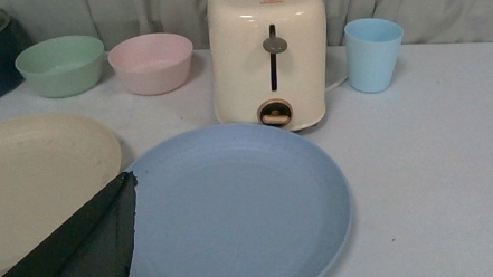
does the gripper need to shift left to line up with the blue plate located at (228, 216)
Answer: Yes
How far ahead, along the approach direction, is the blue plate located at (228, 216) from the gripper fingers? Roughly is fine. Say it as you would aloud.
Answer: Two hundred twenty-three millimetres
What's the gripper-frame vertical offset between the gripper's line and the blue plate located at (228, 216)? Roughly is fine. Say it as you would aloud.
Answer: Down by two hundred fifty-nine millimetres
